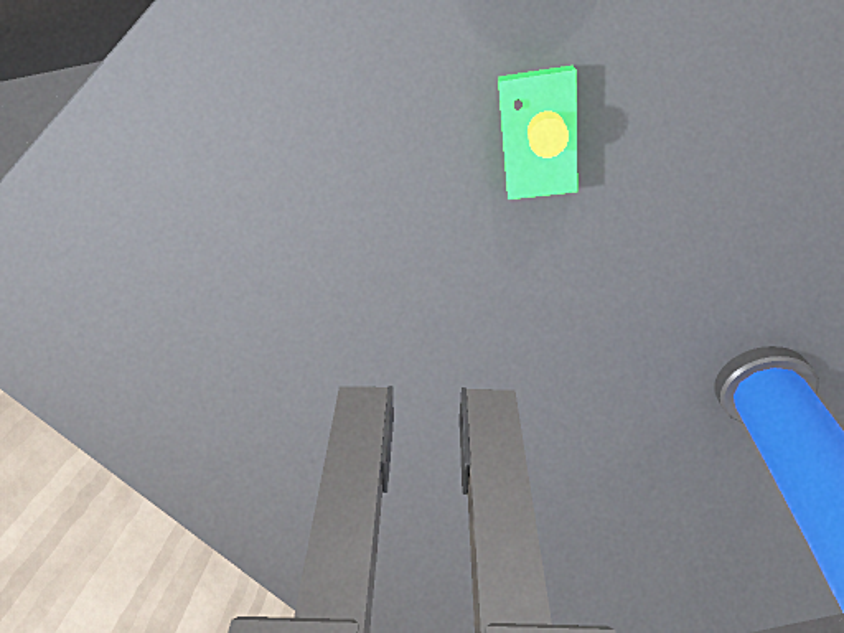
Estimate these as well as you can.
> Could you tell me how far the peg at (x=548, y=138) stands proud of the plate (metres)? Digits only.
0.025
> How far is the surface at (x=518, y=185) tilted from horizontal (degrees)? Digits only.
0
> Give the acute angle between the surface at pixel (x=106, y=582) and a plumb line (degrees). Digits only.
0
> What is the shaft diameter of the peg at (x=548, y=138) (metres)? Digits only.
0.029
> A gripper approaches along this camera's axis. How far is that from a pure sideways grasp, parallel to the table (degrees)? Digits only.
57
